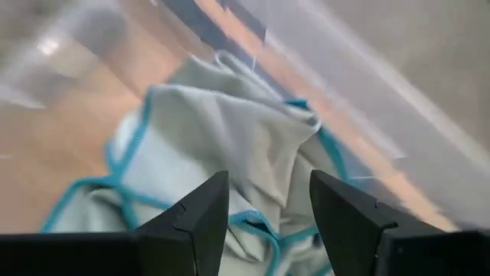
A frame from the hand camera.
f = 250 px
The horizontal offset in the image from the tool tip to the pale teal-edged towel at (230, 153) is 22 millimeters left.
